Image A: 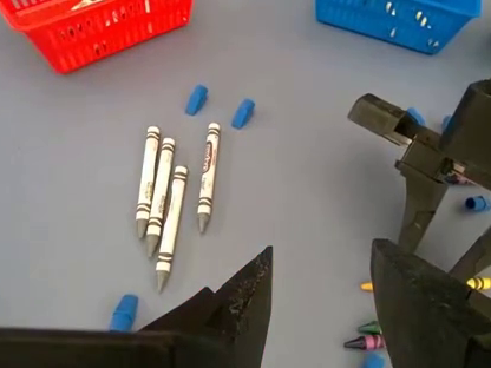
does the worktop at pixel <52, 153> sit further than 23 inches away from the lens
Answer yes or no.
no
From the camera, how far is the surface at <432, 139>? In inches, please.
8.8
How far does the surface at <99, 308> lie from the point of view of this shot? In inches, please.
9.2
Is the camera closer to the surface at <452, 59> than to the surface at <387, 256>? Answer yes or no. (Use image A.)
no
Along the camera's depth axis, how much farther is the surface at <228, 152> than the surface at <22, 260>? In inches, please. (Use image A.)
1.8
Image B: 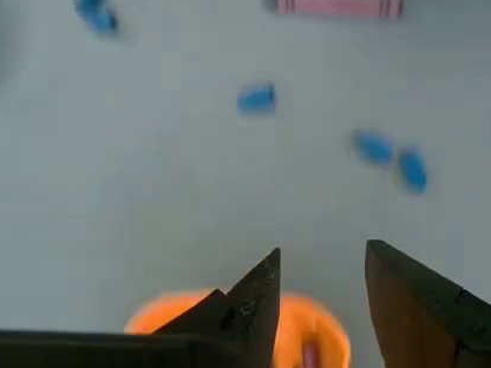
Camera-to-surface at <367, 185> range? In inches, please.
8.8
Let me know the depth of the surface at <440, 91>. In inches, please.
8.7
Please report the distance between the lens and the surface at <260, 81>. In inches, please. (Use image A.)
13.1
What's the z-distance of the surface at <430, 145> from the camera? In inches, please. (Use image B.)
8.6
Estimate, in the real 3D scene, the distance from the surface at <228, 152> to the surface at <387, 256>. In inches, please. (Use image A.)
8.4
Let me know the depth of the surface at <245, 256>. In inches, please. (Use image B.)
9.2
